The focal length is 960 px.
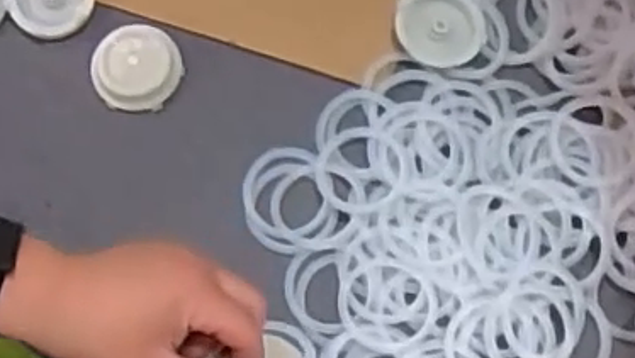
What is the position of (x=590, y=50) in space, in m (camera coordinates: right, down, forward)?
(0.174, -0.083, 0.623)

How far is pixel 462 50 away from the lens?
634mm

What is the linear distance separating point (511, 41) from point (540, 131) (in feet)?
0.23

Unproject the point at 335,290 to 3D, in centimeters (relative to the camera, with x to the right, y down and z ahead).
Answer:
(1.1, 6.9, 59.8)

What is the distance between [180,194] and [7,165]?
11.8 centimetres

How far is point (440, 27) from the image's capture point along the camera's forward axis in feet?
2.08

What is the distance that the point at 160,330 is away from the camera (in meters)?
0.45

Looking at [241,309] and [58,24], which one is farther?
[58,24]

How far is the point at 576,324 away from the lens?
59.8 cm

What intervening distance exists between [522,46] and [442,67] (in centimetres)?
6.0

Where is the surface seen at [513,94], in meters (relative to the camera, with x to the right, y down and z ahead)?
(0.128, -0.056, 0.634)

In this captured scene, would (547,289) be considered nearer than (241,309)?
No

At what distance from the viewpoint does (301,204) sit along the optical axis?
2.005 ft

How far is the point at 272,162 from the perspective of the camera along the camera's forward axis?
61.9 cm

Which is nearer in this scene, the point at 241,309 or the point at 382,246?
the point at 241,309

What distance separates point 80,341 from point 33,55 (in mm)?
260

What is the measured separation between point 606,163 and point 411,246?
139 millimetres

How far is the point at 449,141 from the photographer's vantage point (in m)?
0.62

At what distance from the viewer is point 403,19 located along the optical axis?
0.63 metres

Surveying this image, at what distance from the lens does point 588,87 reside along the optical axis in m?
0.62
